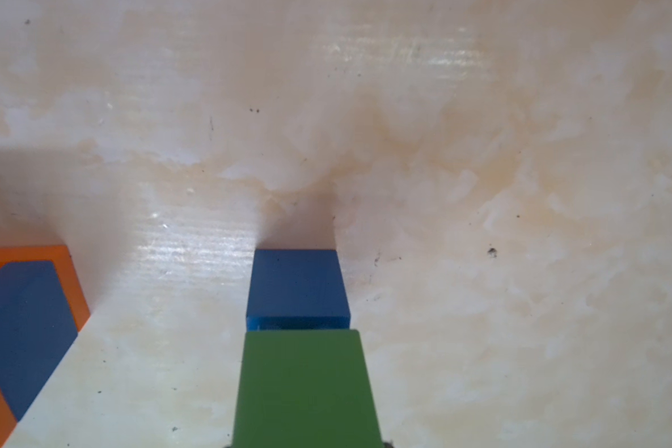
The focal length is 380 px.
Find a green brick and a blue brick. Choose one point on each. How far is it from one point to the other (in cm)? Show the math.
Green brick: at (305, 401), depth ≈ 7.4 cm
Blue brick: at (298, 288), depth ≈ 12.1 cm
Gap across the image ≈ 1.7 cm
Depth gap = 12.1 - 7.4 = 4.7 cm
Total distance = √(gap across the image² + depth gap²) = √(1.7² + 4.7²) = 5.0 cm
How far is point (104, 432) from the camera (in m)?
0.19
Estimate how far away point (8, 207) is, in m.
0.14
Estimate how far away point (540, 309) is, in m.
0.17
